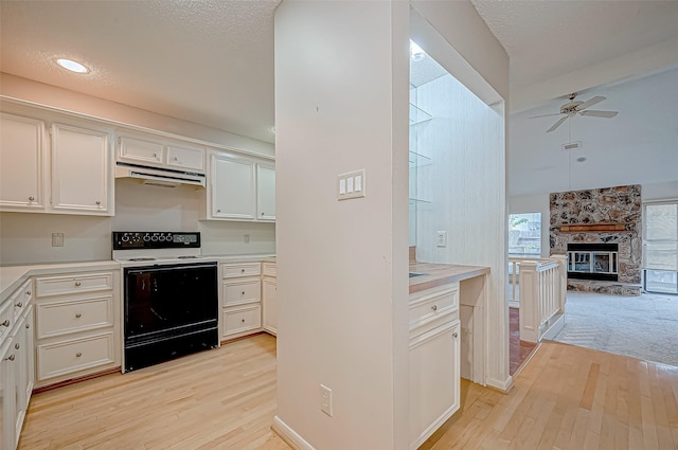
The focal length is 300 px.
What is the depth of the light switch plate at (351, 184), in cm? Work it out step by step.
Edge pixels: (351, 171), (351, 199)
Real size ≈ 12.1 cm
Size in pixels = 199 − 171 = 28 px
Distance = focal length × real size / size in pixels = 300 × 12.1 / 28 = 129.6 cm
